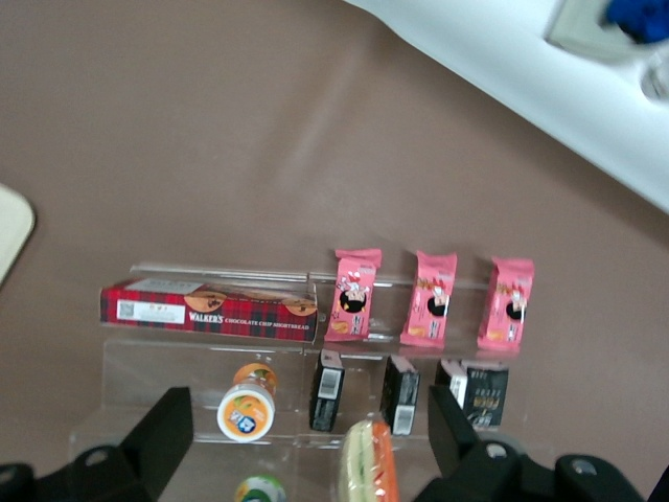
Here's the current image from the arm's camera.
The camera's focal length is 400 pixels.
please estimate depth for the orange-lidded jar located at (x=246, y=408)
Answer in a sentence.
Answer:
The z-distance from the camera to the orange-lidded jar located at (x=246, y=408) is 39.4 cm.
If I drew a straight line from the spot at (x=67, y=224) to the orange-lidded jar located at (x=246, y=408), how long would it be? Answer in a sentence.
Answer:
The distance from the spot at (x=67, y=224) to the orange-lidded jar located at (x=246, y=408) is 36.2 cm.
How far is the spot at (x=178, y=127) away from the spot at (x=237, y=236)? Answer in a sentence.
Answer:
distance from the spot at (x=178, y=127) to the spot at (x=237, y=236) is roughly 16.7 cm
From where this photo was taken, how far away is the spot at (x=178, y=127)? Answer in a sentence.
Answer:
The spot at (x=178, y=127) is at a depth of 54.0 cm.
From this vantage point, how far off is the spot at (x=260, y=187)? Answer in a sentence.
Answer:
The distance from the camera to the spot at (x=260, y=187) is 55.2 cm.
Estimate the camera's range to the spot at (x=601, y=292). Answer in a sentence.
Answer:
The range from the camera to the spot at (x=601, y=292) is 60.0 cm.
